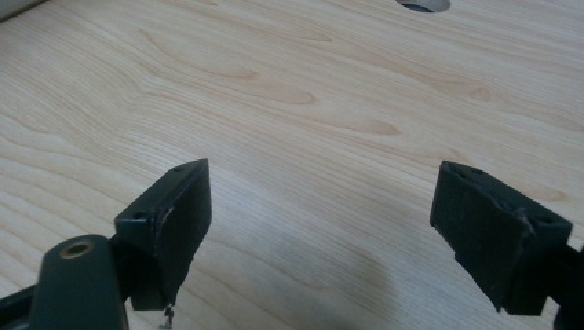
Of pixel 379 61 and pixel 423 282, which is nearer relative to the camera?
pixel 423 282

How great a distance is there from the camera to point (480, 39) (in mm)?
224

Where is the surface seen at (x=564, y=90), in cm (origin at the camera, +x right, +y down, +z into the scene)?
(17.6, -4.8, 19.3)

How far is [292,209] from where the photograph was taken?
0.134 m

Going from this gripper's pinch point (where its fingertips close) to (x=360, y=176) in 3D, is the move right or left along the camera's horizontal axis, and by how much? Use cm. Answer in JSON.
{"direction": "right", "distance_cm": 2.5}

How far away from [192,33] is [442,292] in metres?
0.216

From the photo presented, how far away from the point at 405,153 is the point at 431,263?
2.26 inches

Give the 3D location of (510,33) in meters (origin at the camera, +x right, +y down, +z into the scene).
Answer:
(0.170, -0.102, 0.231)

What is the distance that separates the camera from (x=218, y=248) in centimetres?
12.2

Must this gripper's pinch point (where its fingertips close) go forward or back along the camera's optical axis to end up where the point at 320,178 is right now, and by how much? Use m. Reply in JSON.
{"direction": "forward", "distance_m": 0.033}

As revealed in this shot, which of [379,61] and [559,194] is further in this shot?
[379,61]

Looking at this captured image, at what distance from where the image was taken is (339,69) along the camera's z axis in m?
0.195

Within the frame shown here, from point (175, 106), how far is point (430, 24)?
0.202 metres

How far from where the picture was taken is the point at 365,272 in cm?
11.9

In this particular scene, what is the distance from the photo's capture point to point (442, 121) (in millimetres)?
171

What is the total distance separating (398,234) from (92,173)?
0.470 ft

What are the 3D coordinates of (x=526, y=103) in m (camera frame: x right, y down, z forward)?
(0.145, -0.038, 0.183)

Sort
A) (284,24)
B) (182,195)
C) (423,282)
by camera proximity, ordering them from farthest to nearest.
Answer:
(284,24), (423,282), (182,195)

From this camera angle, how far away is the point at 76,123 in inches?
6.26

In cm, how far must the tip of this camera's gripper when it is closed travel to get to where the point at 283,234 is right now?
3.0

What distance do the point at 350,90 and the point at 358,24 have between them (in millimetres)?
78

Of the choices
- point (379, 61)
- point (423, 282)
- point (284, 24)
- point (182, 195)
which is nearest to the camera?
point (182, 195)

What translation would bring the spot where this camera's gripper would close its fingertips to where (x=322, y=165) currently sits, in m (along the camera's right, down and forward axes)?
(0.007, -0.006, 0.037)

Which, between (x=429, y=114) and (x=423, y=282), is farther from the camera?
(x=429, y=114)

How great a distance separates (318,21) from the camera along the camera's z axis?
229 millimetres

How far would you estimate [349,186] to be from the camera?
0.143 m

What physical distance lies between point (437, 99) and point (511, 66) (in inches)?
2.88
